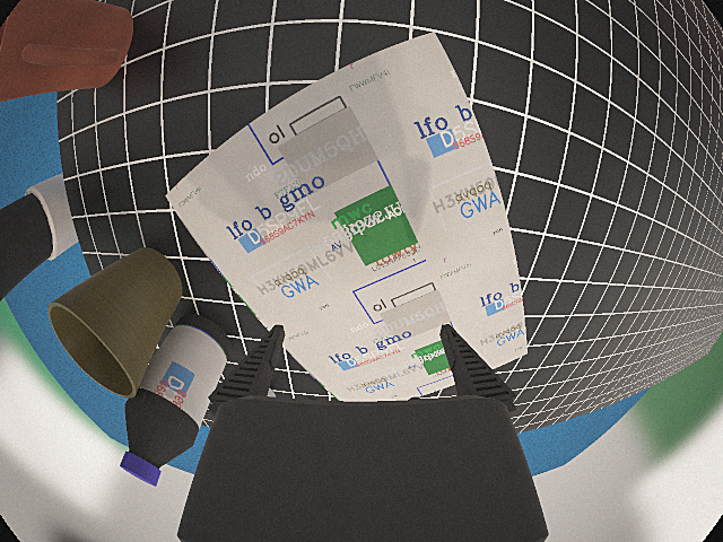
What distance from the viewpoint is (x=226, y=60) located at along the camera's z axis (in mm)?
116

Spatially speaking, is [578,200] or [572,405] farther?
[572,405]

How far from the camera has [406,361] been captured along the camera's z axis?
0.242 m

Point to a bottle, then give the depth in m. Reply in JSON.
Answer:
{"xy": [174, 395], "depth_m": 0.147}

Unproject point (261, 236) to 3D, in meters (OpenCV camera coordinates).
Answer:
(-0.069, -0.024, 0.177)

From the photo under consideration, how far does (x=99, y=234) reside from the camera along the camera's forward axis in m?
0.170

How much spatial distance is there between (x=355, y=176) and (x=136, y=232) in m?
0.188

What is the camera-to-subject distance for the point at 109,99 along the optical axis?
4.45 inches

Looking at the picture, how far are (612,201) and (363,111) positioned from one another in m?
0.219

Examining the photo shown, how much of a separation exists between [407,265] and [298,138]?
0.112 meters

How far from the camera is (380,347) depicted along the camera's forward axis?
231 mm

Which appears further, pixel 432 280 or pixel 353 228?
pixel 432 280

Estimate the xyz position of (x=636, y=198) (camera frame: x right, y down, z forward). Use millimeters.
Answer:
(256, -68, 153)

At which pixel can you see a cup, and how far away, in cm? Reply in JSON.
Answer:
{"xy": [118, 318], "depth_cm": 11.7}

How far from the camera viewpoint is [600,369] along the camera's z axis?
28.3 centimetres

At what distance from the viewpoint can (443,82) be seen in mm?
127

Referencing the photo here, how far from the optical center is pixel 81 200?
0.497 ft

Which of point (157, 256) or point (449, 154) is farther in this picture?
point (157, 256)

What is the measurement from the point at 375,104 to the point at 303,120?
0.141 feet
